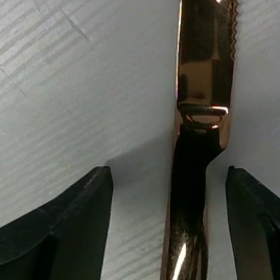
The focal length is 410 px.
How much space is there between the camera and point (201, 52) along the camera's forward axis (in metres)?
0.134

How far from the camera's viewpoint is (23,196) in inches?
6.13

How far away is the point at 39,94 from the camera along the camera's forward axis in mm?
145

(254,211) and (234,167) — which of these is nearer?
(254,211)

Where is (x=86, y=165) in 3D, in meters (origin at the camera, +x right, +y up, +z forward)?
(-0.019, -0.009, 0.151)

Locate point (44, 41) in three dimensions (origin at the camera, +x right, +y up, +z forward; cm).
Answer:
(-3.2, 3.3, 14.0)

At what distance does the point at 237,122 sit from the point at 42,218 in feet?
0.247

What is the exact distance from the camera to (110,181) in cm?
14.7

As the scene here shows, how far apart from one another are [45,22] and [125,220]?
76 millimetres

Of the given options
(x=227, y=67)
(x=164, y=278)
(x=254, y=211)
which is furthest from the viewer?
(x=164, y=278)

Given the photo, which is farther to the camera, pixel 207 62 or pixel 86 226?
pixel 207 62

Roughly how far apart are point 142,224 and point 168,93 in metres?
0.050

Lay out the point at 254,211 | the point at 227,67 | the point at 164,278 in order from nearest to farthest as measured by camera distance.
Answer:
the point at 254,211 < the point at 227,67 < the point at 164,278

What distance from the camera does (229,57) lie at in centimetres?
13.3

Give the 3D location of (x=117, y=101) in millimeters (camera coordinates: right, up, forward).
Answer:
(-8, 13, 143)

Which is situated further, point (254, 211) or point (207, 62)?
point (207, 62)

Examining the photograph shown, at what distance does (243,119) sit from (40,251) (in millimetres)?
88

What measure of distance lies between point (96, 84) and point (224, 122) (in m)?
0.046

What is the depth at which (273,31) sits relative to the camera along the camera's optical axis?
13.3cm

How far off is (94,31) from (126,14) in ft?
0.041

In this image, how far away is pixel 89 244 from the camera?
115 millimetres

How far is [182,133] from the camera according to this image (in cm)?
14.3

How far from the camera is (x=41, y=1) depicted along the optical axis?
13.6 cm
